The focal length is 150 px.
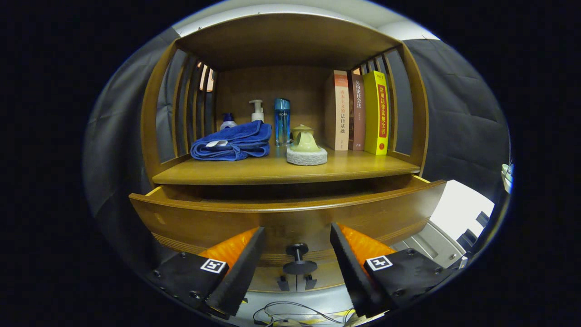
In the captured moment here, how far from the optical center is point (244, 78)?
0.443 meters

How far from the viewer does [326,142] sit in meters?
0.499

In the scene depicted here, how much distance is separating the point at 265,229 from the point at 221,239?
0.191 feet

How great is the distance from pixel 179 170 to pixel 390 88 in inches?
21.49

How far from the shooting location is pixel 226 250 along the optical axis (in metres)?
0.090

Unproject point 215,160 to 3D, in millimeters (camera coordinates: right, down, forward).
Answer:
(-175, -23, 300)

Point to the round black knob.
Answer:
(298,260)

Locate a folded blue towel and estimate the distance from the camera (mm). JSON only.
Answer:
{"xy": [232, 141], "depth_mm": 299}

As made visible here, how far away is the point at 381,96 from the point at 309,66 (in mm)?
338

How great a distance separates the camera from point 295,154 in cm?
25.4

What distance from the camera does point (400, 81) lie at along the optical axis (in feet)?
1.907

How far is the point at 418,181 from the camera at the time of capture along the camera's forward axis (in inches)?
8.58

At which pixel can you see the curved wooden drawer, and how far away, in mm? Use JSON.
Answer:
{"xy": [290, 218], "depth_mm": 134}

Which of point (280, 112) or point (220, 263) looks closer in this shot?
point (220, 263)

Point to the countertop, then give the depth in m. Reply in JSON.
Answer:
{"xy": [272, 172], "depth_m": 0.224}

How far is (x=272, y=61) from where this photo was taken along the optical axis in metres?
0.398

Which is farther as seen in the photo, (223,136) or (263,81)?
(263,81)

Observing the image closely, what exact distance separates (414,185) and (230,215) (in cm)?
32.6

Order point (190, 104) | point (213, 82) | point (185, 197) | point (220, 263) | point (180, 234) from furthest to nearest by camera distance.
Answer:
point (213, 82) → point (190, 104) → point (185, 197) → point (180, 234) → point (220, 263)

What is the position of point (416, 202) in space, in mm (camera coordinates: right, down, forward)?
(171, 53, 150)

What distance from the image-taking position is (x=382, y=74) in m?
0.271
